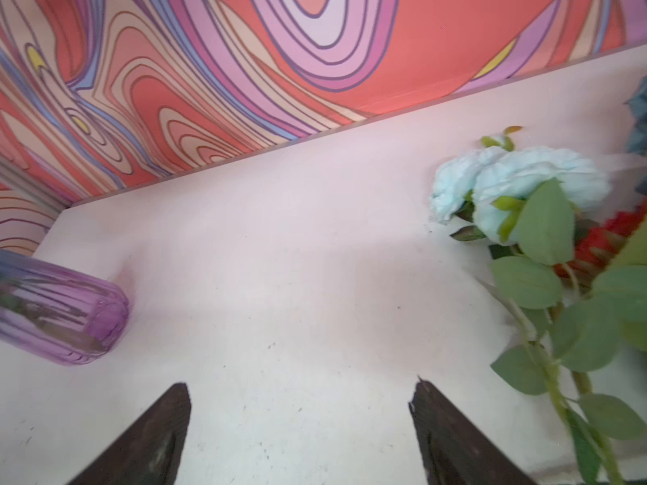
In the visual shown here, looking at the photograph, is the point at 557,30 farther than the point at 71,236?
No

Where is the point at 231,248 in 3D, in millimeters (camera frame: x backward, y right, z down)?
(-365, -130, 8)

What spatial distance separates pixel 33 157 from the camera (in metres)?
0.541

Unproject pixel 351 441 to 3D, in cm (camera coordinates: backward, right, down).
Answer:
(-21.5, 2.0, 14.6)

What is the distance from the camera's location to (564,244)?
7.51 inches

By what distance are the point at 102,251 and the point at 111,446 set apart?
0.542 metres

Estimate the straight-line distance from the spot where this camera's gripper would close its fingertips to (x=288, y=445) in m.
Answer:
0.172

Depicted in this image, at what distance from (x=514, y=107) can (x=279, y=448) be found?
0.421 meters

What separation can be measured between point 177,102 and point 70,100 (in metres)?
0.201

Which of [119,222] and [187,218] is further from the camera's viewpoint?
[119,222]

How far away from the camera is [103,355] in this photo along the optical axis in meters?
0.337

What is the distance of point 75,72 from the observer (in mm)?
405

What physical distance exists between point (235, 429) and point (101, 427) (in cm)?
17.7

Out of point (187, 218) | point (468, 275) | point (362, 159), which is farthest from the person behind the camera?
point (187, 218)

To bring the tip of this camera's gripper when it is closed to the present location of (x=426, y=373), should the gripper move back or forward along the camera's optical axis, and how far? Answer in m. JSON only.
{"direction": "forward", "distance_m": 0.131}

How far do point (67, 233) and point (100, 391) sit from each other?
42.3cm

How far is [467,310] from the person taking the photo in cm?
24.0

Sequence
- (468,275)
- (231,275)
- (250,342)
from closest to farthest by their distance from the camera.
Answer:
(468,275)
(250,342)
(231,275)

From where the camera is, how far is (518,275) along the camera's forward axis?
0.191 metres

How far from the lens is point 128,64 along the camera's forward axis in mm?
393

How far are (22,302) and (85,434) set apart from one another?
0.509ft

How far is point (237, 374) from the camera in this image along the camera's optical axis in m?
0.269

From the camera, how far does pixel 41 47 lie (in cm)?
37.7

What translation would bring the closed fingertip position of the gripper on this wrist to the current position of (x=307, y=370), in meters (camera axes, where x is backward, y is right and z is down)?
(-0.158, -0.007, 0.062)

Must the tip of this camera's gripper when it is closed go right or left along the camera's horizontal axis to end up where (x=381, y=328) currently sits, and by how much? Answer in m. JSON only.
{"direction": "right", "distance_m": 0.061}

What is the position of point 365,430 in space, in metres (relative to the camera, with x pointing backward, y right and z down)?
(-0.216, 0.032, 0.138)
